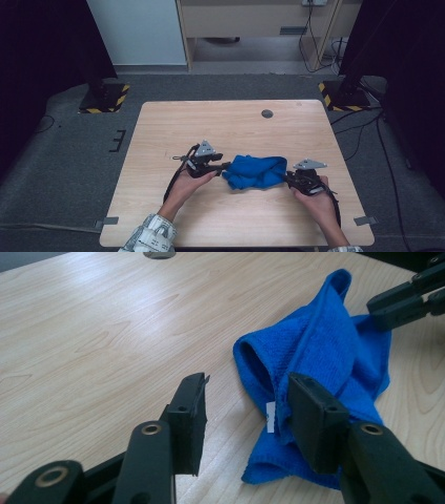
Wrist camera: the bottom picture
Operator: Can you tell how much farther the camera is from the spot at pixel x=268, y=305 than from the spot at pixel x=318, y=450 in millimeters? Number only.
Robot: 206
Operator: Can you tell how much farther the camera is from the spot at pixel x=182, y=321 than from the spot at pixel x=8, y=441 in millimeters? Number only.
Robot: 93
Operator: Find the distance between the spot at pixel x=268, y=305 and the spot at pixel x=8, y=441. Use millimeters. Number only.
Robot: 273
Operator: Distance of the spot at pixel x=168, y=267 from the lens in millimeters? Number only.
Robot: 321
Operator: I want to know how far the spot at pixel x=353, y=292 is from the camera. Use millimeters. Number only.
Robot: 317
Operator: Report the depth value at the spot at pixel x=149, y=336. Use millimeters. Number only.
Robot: 230
